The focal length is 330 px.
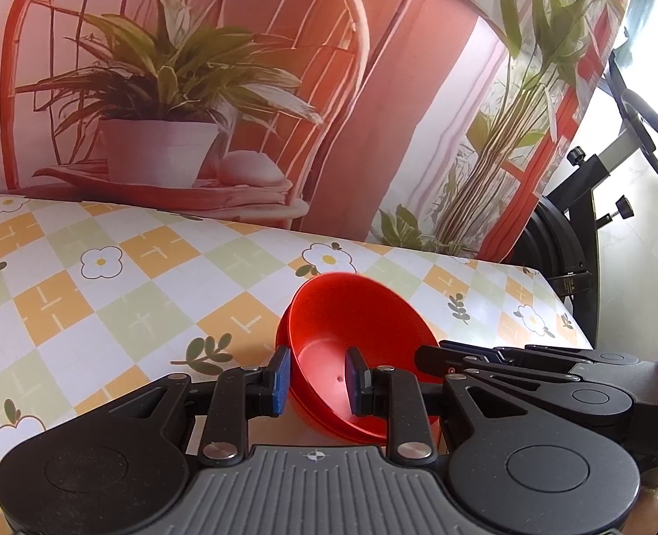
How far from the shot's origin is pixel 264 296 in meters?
0.282

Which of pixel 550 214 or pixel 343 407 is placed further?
pixel 550 214

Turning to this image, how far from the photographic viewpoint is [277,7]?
253mm

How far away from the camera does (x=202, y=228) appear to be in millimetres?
320

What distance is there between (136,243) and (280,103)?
0.224m

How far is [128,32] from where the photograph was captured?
0.699ft

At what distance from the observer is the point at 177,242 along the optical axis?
290 mm

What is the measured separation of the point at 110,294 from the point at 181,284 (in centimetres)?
6.3

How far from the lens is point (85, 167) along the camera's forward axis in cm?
31.0

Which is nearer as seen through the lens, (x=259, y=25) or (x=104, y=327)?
(x=104, y=327)

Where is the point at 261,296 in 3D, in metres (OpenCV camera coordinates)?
(-0.058, 0.025, 0.280)

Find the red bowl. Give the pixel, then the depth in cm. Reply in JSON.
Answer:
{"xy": [358, 330], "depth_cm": 22.9}

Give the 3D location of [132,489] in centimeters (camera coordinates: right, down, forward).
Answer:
(-3.5, 4.0, 4.1)

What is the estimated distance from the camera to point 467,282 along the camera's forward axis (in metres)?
0.422

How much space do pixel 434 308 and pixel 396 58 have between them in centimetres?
30.3

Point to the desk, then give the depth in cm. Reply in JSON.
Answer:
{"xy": [103, 312], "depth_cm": 20.8}

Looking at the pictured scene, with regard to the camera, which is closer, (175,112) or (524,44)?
(175,112)

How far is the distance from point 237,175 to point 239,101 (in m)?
0.105

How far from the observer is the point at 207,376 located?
0.209m
